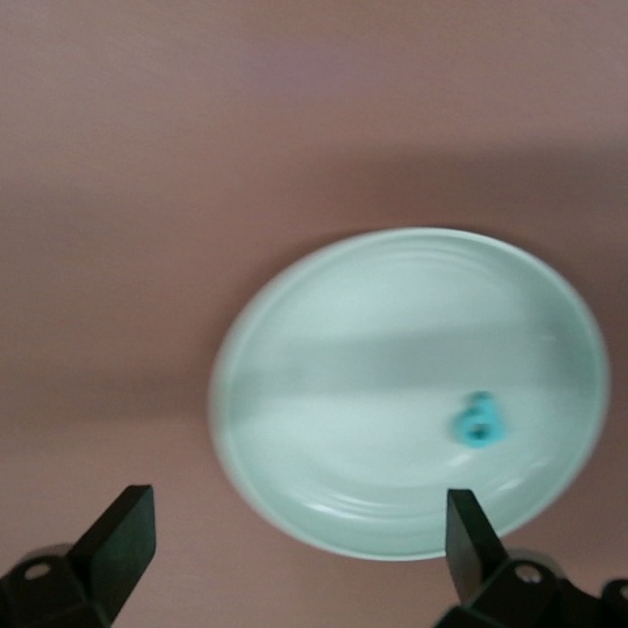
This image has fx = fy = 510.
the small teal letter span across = 3 cm
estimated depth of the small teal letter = 28 cm
